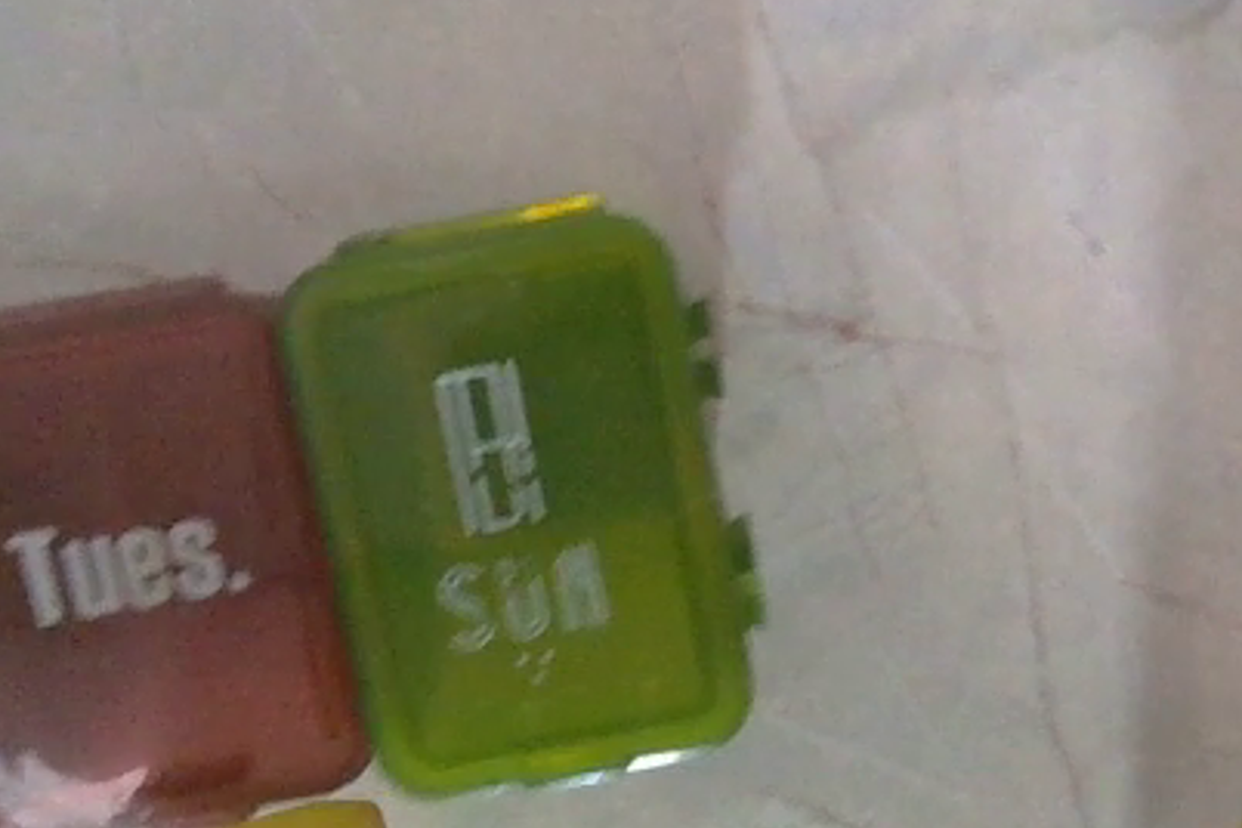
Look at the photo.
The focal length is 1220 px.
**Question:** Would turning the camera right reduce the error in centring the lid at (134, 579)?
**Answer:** no

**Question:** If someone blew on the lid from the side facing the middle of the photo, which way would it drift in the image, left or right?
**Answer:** left

